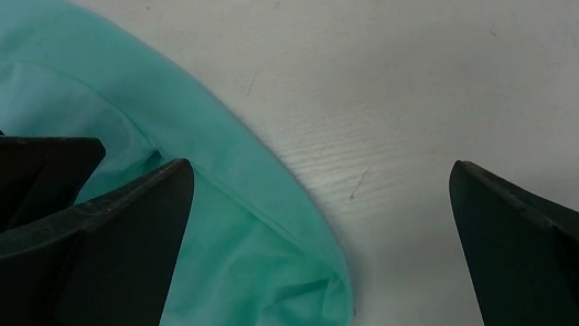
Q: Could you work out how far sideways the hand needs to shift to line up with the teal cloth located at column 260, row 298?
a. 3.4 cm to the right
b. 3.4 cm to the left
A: b
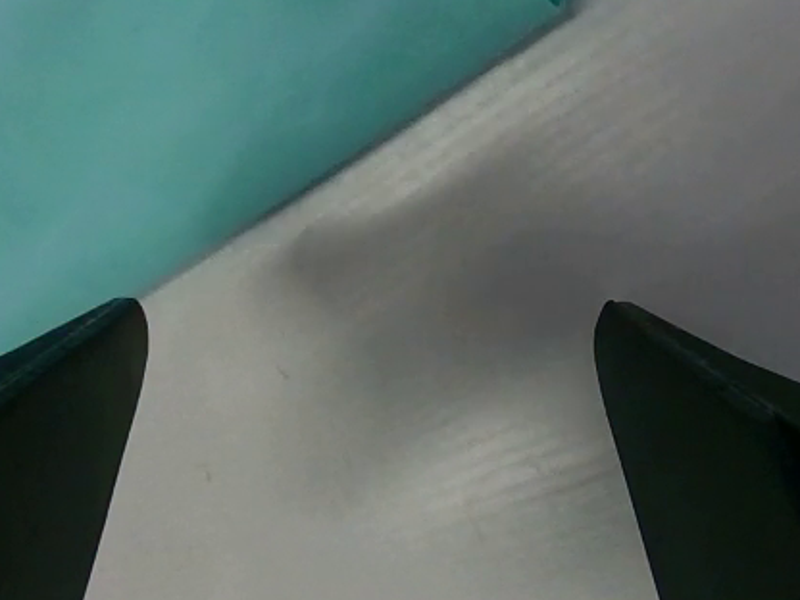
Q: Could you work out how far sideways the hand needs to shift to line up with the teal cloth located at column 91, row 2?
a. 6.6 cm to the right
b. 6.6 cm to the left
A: b
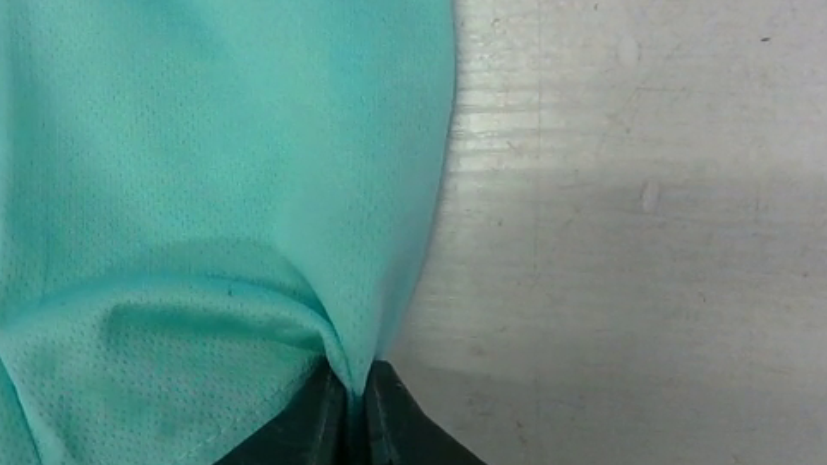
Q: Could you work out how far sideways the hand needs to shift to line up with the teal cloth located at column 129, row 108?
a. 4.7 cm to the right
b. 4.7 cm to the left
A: b
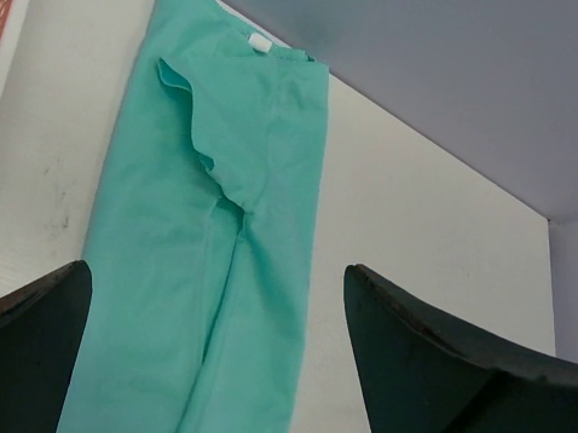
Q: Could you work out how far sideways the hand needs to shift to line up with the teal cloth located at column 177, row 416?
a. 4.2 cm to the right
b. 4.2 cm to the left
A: b
